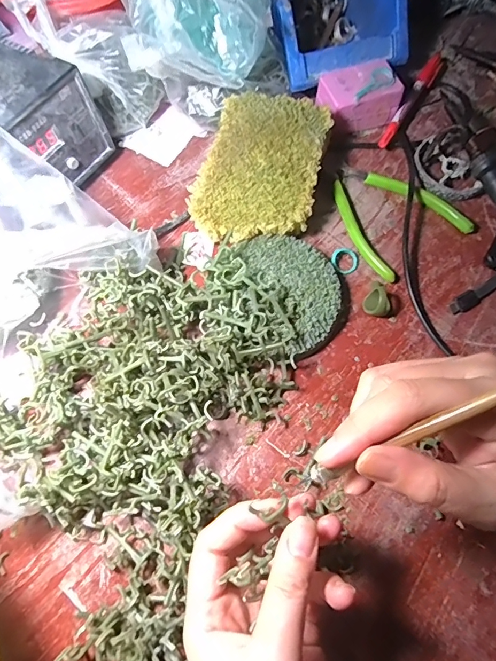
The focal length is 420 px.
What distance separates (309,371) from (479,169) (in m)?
0.223

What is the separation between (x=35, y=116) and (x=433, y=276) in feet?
1.100

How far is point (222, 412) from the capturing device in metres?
0.309

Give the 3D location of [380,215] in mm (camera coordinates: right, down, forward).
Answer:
(119, -103, 378)

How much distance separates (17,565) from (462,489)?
273mm

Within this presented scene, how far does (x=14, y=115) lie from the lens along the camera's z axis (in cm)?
29.9

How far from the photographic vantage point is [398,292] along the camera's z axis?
34.8 cm

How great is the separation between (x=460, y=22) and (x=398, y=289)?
1.176 ft

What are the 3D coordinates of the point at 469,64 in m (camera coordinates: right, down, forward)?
(0.234, -0.281, 0.445)

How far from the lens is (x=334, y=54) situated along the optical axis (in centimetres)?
39.7

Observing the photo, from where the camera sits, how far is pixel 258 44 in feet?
1.155

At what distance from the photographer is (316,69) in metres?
0.396

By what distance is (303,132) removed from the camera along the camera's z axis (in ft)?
1.147

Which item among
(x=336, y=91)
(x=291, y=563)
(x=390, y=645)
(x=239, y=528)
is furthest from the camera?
(x=336, y=91)

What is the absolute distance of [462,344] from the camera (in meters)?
0.330

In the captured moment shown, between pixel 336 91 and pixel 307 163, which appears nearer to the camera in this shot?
pixel 307 163

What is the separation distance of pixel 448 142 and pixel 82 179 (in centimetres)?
34.5

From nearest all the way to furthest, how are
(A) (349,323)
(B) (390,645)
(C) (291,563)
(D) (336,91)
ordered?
(C) (291,563), (B) (390,645), (A) (349,323), (D) (336,91)

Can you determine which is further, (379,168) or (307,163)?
(379,168)

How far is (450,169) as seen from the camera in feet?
1.293

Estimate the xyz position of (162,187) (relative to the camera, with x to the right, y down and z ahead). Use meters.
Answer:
(-0.078, -0.132, 0.388)

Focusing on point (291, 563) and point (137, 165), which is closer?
point (291, 563)

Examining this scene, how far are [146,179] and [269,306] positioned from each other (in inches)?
7.27
